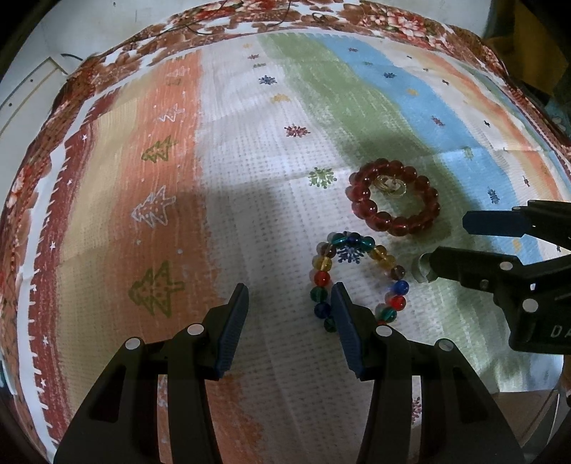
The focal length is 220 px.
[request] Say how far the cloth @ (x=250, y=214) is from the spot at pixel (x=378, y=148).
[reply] 127 mm.
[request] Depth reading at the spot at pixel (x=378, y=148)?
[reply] 174 mm.
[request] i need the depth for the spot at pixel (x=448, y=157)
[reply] 174 mm.
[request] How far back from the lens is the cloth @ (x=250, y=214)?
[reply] 145 mm.
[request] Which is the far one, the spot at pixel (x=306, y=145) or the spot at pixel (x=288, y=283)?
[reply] The spot at pixel (x=306, y=145).
